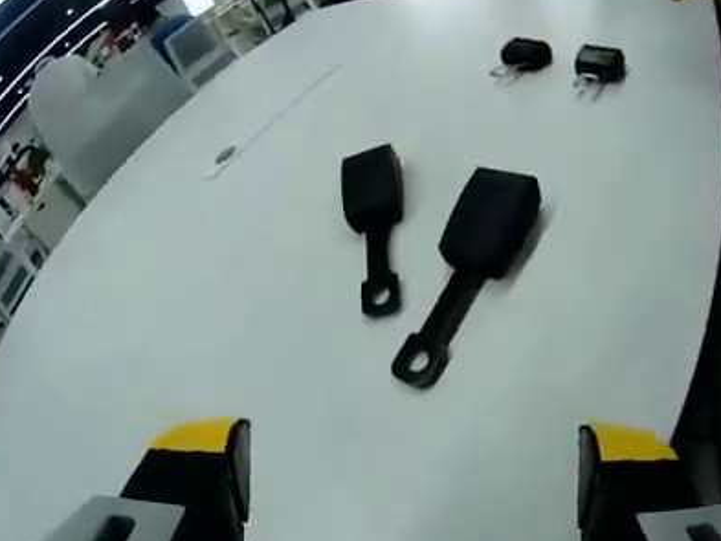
The distance from the surface at (320, 490) to the surface at (676, 514) is 0.20 m.
The depth of the surface at (338, 259) is 0.31 m.
The distance between the camera and the surface at (239, 327) comes out to 0.31 m.
Comparing how far the surface at (676, 514) and the surface at (88, 345) are from the camera, the farther is the surface at (88, 345).
How much farther the surface at (292, 33) is than the surface at (320, 490) from the camera: 0.61 m.
